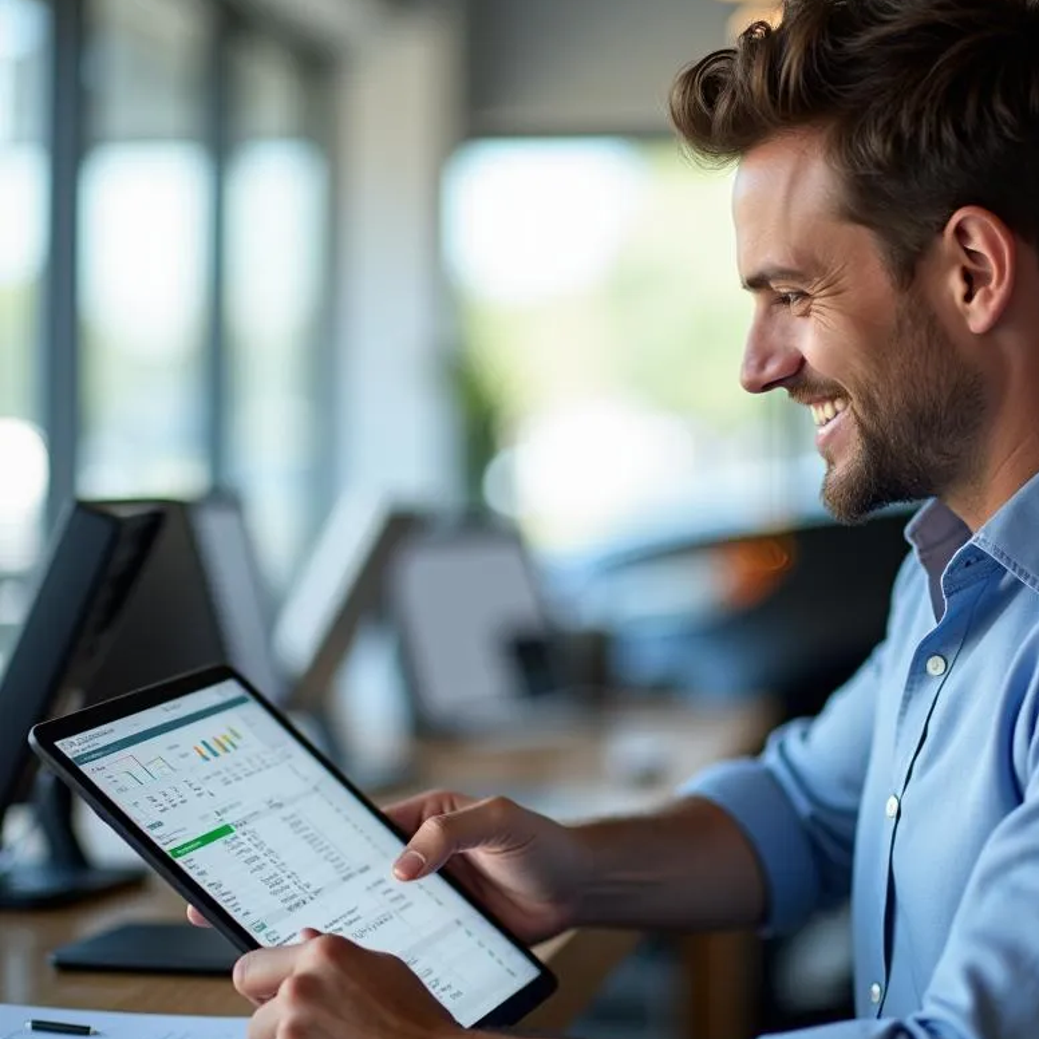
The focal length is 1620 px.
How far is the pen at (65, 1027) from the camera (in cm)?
118.9
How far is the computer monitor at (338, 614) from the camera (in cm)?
282.4
